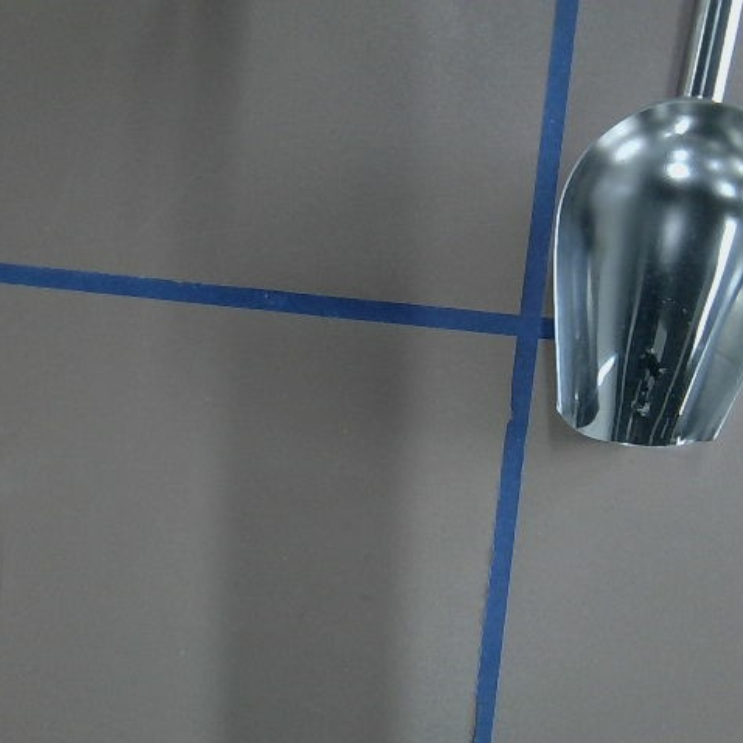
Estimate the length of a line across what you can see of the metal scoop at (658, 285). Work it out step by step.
Actual size ≈ 16.8 cm
Edges: (607, 439), (727, 79)
Size in the image = sqrt((727 - 607)^2 + (439 - 79)^2) = 379 px
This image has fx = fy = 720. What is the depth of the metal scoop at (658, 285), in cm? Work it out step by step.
Depth = focal length * actual size / size in the image = 720 * 16.8 / 379 = 31.9 cm
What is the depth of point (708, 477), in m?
0.333
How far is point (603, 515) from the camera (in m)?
0.338
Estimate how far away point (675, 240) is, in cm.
29.8
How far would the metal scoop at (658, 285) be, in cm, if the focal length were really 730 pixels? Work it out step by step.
Depth = focal length * actual size / size in the image = 730 * 16.8 / 379 = 32.4 cm
